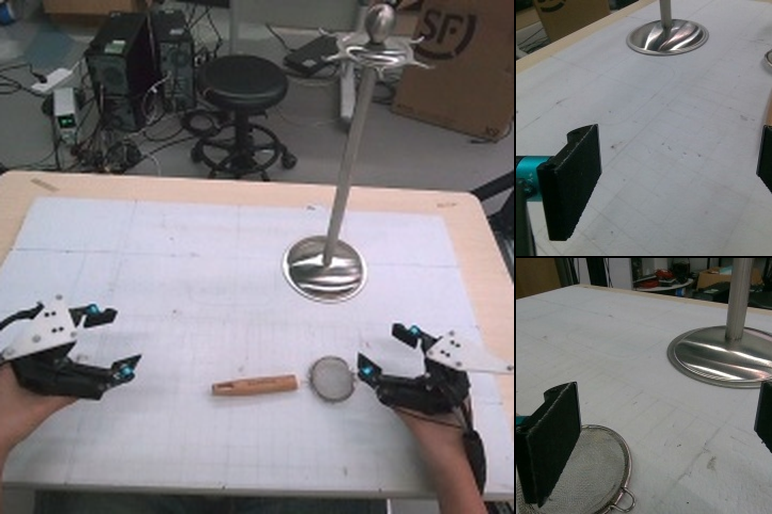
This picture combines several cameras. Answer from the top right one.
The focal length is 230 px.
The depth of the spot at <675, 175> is 21.2 cm.
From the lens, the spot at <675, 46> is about 37.8 cm away.
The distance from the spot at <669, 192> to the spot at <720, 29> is 34.5 cm.
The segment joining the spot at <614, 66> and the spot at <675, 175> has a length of 22.1 cm.
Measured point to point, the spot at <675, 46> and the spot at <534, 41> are 211.9 cm apart.
